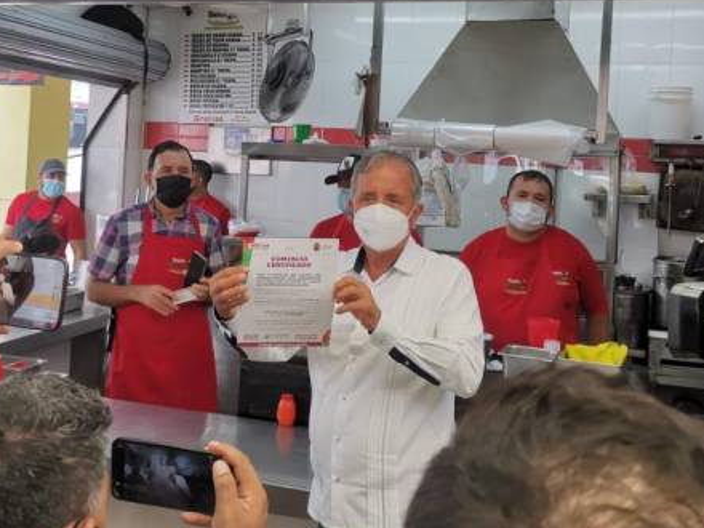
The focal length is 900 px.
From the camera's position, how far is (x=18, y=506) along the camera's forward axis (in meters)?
1.12

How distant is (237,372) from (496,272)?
4.66ft

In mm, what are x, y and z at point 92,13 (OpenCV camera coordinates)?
(-1720, -1655, 5961)

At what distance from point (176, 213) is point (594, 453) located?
3.65 m

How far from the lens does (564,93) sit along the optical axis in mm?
4674

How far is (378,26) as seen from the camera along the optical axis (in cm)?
412

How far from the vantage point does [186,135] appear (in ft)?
23.1

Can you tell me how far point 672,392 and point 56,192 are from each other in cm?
399

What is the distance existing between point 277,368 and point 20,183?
4.30 meters

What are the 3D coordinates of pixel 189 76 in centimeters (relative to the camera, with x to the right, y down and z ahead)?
(-127, -147, 703)

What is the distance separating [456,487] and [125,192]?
6.64 metres

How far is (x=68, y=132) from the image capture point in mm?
7548

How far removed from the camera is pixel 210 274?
3795mm

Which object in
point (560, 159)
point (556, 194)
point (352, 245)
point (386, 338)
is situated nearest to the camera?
point (386, 338)

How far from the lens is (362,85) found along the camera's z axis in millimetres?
4626

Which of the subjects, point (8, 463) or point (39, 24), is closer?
point (8, 463)

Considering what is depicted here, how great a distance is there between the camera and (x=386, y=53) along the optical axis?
21.9 ft

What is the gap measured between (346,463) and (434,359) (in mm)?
376

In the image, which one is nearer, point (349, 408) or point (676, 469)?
point (676, 469)

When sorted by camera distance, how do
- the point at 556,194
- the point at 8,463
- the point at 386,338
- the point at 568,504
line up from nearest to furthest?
the point at 568,504 → the point at 8,463 → the point at 386,338 → the point at 556,194

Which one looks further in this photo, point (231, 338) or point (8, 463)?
point (231, 338)

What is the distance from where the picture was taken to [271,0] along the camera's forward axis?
9.59 ft

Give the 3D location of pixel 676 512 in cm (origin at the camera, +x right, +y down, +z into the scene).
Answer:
(19, 15, 54)
